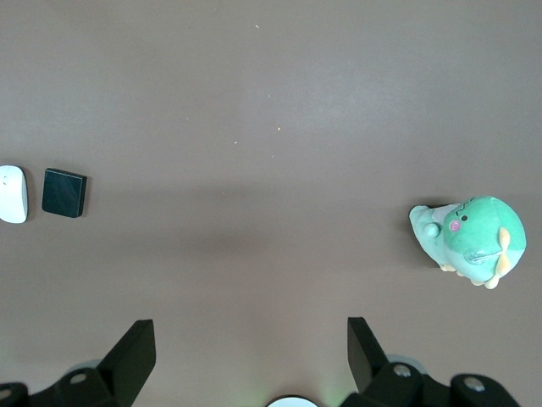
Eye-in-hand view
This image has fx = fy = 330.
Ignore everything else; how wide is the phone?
Somewhere near 7.7 cm.

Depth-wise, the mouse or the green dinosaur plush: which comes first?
The green dinosaur plush is nearer.

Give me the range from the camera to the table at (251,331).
Close to 68.0 cm.

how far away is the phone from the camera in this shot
About 61.9 cm.

